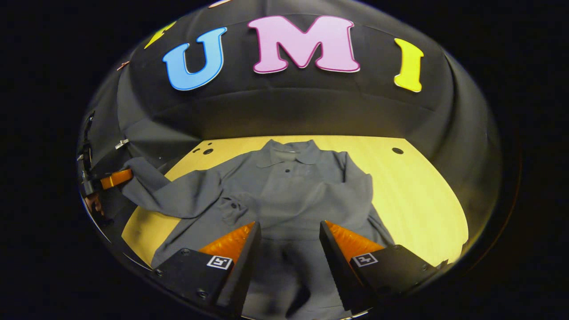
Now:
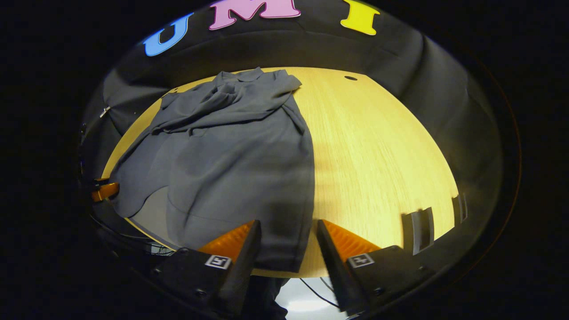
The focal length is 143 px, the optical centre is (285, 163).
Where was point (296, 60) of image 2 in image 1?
[346, 127]
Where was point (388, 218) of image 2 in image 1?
out of view
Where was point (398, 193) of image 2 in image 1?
out of view
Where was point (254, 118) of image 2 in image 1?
hidden
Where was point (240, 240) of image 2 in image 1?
on the gripper
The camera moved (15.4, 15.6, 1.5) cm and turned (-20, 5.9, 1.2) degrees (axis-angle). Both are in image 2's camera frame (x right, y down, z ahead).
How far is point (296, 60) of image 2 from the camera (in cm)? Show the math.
Match in image 1: (346, 127)
Lens distortion: too large to triangulate
Estimated depth: about 47.0 cm
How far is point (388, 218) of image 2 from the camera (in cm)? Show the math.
Match in image 1: out of view, so can't triangulate
Estimated depth: about 12.5 cm
